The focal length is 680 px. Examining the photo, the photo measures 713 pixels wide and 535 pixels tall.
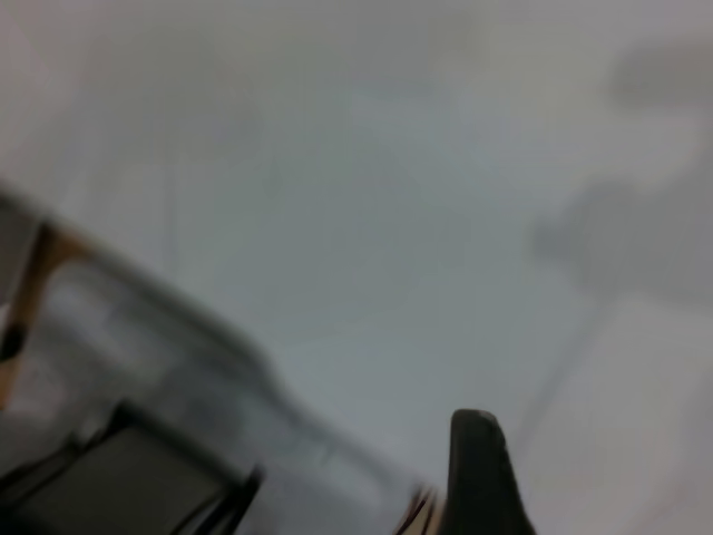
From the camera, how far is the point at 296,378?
1.390 feet

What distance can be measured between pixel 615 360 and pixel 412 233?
12.7 centimetres

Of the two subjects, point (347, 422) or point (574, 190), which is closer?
point (574, 190)

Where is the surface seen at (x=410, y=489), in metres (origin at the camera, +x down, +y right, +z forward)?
(0.135, 0.037, 0.423)

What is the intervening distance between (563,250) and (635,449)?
0.391 ft

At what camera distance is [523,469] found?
1.303ft

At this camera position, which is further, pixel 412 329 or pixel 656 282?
pixel 412 329

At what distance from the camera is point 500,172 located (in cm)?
35.0

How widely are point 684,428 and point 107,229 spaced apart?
0.355 m

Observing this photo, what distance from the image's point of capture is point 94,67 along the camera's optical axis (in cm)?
40.1

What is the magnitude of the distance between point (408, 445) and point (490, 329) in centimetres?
9.3

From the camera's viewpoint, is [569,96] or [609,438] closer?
[569,96]

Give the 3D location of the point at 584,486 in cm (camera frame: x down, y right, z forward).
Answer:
(12.1, 13.3, 38.9)

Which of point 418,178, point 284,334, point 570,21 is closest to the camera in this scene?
point 570,21

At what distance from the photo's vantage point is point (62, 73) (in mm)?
409

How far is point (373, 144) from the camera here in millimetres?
365

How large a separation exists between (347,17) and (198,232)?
153mm

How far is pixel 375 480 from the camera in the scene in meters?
0.429

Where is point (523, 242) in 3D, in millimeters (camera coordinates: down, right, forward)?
(-16, 91, 357)

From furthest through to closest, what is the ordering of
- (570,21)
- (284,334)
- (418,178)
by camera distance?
(284,334) > (418,178) > (570,21)

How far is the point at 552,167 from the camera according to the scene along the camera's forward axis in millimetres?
342

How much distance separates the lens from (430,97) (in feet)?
1.146

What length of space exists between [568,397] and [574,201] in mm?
110
